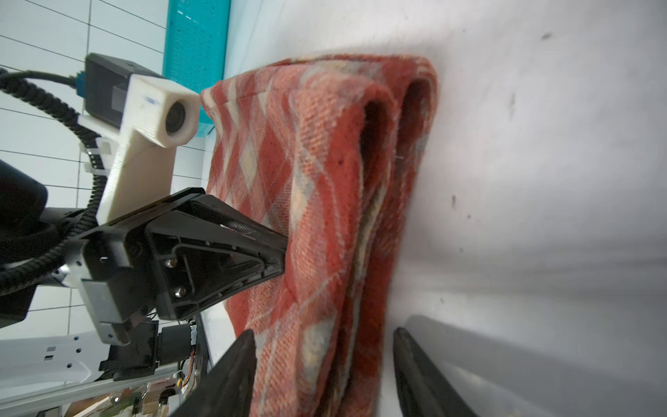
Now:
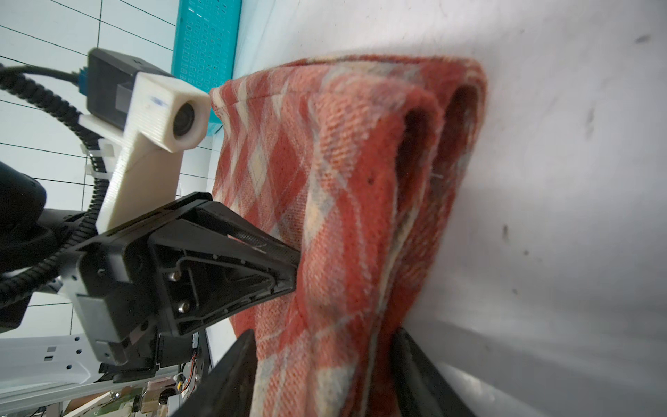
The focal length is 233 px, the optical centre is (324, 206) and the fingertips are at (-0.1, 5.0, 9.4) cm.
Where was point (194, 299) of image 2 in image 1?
[189, 285]
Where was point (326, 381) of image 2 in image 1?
[310, 335]
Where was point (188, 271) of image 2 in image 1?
[184, 258]
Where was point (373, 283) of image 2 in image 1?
[346, 248]
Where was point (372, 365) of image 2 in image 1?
[356, 327]
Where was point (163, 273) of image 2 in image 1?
[160, 260]
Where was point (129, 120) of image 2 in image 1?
[125, 118]
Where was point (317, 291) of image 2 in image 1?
[304, 264]
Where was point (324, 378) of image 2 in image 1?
[309, 334]
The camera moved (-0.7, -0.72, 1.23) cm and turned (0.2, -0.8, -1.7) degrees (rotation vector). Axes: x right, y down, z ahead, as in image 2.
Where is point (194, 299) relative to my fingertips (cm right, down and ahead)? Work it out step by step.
Match in image 1: (189, 285)
Lens distortion: small
Without the rotation = (189, 285) rotated by (-0.2, 0.8, 1.7) degrees = (191, 281)
Shift in y = 281 - 299 = -18 px
Pixels from centre = 281 - 206 = 75 px
Depth = (focal length × move down - pixels from centre × move ahead) / shift = (233 × (-0.72) - 75 × 1.23) / (-18) = (-167.76 - 92.25) / (-18) = -260.01 / (-18) = 14.4 cm
Right of the camera ≈ -8.0 cm
Down from the camera ≈ 5.4 cm
From the fingertips = (right, down, depth) - fingertips = (-8.0, 5.4, 14.4) - (-0.1, 5.0, 9.4) = (-7.9, 0.4, 5.0) cm
Is that point where the fingertips would close? no
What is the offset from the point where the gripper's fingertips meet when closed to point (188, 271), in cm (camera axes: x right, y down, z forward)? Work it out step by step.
Match in image 1: (184, 258)
Lens distortion: small
Without the rotation = (184, 258) rotated by (-0.2, 0.8, 1.7) degrees = (187, 254)
Shift in y = 254 - 271 = -17 px
Pixels from centre = 254 - 206 = 48 px
Depth = (focal length × move down - pixels from centre × move ahead) / shift = (233 × (-0.72) - 48 × 1.23) / (-17) = (-167.76 - 59.04) / (-17) = -226.8 / (-17) = 13.3 cm
Right of the camera ≈ -7.7 cm
Down from the camera ≈ 3.5 cm
From the fingertips = (right, down, depth) - fingertips = (-7.7, 3.5, 13.3) - (-0.1, 5.0, 9.4) = (-7.6, -1.5, 3.9) cm
Is that point where the fingertips would close? no
